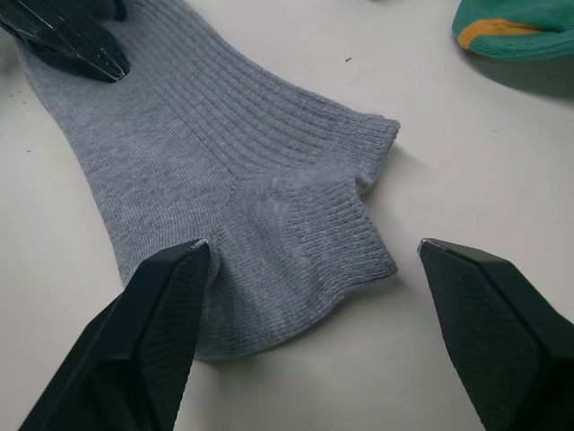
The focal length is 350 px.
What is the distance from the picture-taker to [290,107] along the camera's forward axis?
0.430ft

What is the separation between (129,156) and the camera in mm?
134

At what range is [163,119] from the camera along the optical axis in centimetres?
14.3

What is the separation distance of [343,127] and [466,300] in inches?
2.71

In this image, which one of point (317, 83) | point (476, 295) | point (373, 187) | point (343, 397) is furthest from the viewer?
point (317, 83)

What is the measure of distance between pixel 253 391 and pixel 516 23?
0.543 feet

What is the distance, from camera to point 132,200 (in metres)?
0.122

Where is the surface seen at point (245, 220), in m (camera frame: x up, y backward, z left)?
(-0.002, -0.112, 0.013)

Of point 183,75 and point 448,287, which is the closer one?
point 448,287

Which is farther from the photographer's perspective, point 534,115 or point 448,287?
point 534,115

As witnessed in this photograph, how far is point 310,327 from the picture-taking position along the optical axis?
3.98 inches

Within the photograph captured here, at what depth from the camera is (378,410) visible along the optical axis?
9.5cm

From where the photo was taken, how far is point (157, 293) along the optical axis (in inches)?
2.60

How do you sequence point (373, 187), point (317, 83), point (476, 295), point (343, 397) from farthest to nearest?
point (317, 83) → point (373, 187) → point (343, 397) → point (476, 295)

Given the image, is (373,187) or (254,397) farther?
(373,187)

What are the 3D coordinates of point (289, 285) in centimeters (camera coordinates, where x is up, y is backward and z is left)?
(-2.0, -9.8, -0.1)

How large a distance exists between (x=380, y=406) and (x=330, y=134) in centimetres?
8.5

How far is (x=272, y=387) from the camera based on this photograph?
99mm

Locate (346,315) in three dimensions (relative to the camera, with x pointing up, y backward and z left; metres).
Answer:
(-0.030, -0.104, -0.018)

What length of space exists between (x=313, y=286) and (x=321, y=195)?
2.7cm

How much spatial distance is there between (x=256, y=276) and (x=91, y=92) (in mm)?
120

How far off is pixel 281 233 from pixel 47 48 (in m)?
0.135

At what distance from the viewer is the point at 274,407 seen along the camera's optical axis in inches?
3.83
